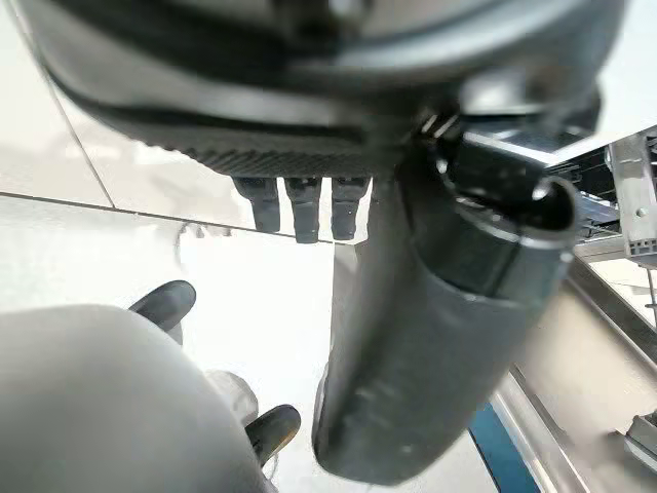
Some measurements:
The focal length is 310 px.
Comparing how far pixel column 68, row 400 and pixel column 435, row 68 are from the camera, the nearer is pixel column 435, row 68.
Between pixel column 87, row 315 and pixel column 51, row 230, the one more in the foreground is pixel column 87, row 315.
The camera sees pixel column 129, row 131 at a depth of 5 cm.
